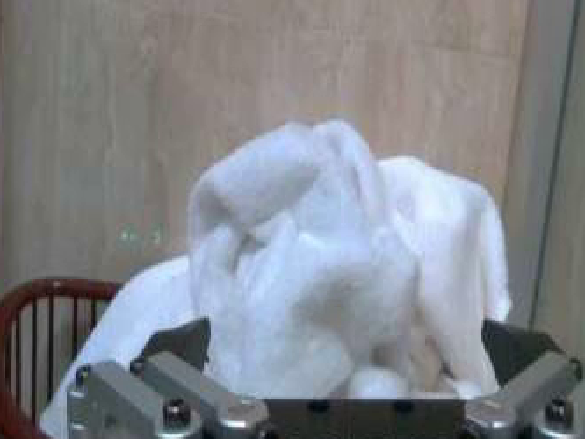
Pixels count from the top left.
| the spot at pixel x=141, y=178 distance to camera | 55 cm. |
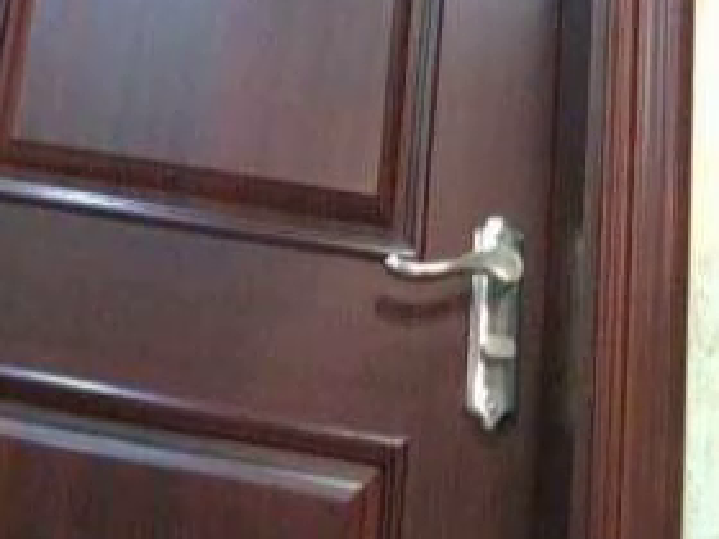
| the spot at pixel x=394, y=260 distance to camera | 77 cm. |
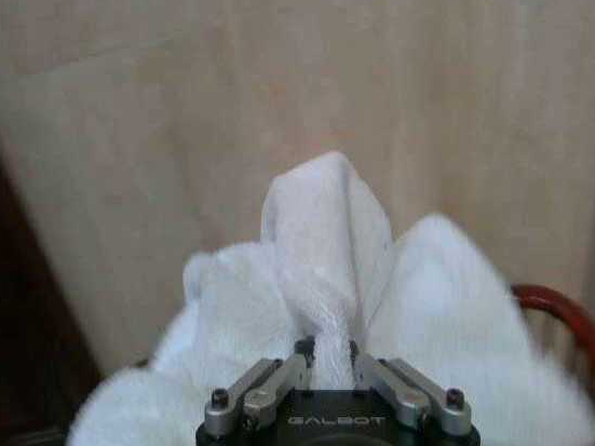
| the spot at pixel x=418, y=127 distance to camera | 28 cm. |
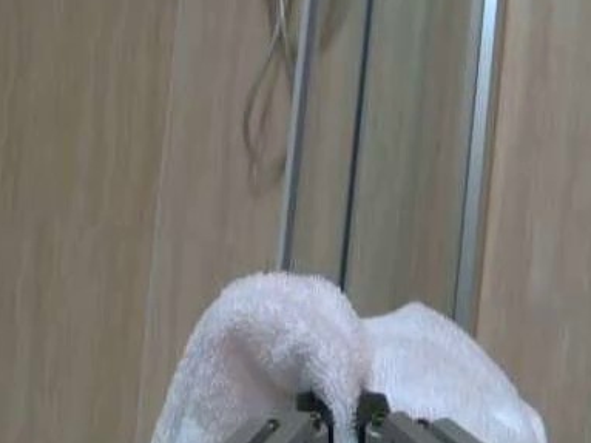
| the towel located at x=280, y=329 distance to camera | 21 cm. |
